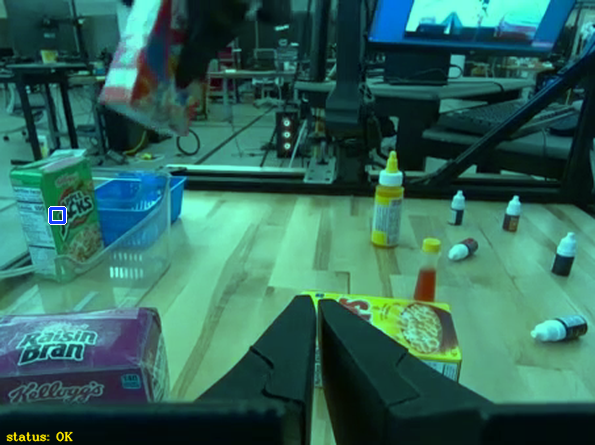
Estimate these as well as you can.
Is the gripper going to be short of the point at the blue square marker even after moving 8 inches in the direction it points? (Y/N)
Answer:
Y.
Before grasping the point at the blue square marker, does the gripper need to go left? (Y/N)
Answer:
Y.
